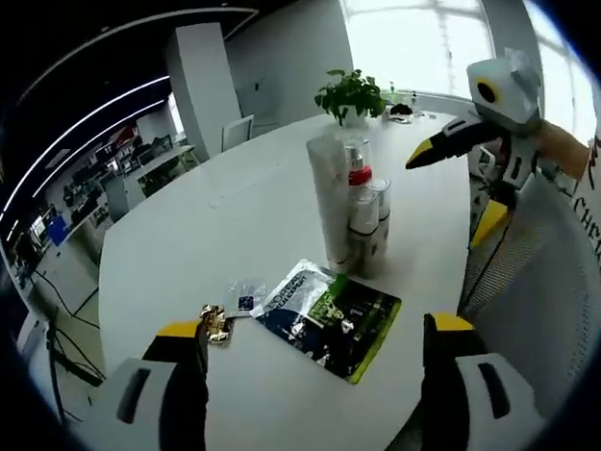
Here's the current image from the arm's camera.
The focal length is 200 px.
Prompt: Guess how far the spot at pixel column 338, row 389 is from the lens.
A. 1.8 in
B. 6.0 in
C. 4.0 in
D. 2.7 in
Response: B

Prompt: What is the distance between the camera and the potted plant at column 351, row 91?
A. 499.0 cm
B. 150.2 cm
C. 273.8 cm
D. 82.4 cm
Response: D

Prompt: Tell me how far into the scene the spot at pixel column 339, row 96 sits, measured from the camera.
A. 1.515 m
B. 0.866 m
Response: B

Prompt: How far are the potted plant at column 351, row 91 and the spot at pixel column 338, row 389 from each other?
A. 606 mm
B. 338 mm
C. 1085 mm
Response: C

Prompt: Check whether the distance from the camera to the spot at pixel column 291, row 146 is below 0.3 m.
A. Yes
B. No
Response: B

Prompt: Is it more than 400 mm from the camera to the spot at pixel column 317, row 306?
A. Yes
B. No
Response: B

